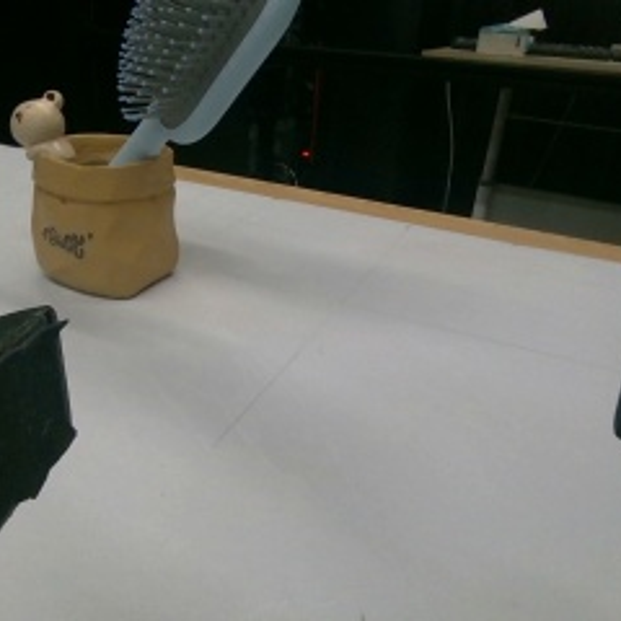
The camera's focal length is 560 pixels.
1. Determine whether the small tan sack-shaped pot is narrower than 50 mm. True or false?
False
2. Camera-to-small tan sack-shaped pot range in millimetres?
293 mm
